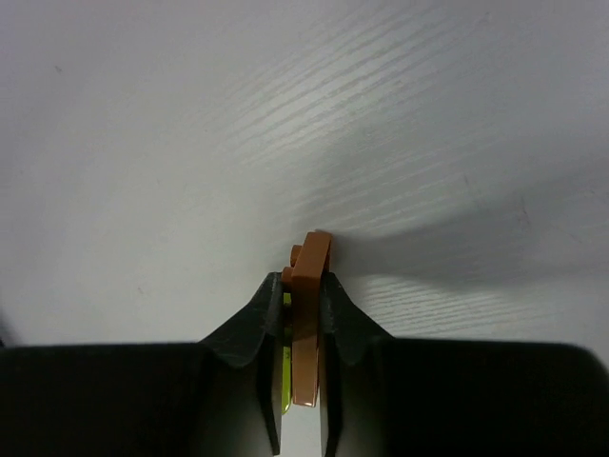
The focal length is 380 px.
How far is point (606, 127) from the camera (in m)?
0.092
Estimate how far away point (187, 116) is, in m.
0.157
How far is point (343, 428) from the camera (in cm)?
6.1
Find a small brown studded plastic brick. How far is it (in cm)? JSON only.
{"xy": [309, 259], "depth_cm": 13.2}
